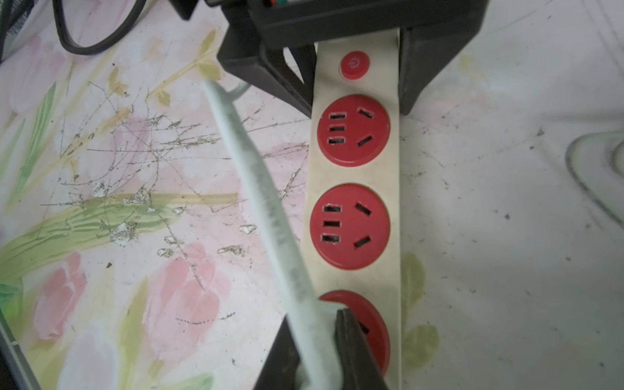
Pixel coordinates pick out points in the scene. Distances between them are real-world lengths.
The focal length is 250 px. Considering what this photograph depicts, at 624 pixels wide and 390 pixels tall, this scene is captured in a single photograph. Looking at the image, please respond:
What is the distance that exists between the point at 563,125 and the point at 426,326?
119mm

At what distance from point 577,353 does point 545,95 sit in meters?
0.116

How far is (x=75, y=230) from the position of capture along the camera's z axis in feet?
0.755

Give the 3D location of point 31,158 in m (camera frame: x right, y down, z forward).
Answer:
(-0.300, -0.037, 0.272)

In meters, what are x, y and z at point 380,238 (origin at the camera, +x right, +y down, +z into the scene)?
(0.030, 0.017, 0.111)

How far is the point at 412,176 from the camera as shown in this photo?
0.477 ft

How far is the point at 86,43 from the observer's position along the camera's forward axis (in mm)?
280

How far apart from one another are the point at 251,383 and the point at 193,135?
0.168 metres

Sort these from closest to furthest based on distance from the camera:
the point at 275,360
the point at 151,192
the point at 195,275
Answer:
the point at 275,360 < the point at 195,275 < the point at 151,192

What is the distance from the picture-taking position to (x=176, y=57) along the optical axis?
22.7cm

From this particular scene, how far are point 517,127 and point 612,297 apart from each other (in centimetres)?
8.1

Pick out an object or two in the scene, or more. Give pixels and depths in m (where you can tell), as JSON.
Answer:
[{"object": "white cord", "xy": [254, 177]}, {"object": "red switch", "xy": [354, 64], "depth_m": 0.133}, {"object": "power strip", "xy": [354, 175], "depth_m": 0.121}, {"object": "white plug", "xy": [319, 384], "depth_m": 0.066}]

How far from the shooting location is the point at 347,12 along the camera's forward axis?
76 mm

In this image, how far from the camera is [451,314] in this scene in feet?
0.424

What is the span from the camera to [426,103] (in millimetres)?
149

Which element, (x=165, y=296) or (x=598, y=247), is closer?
(x=598, y=247)

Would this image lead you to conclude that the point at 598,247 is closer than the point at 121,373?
Yes

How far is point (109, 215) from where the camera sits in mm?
220
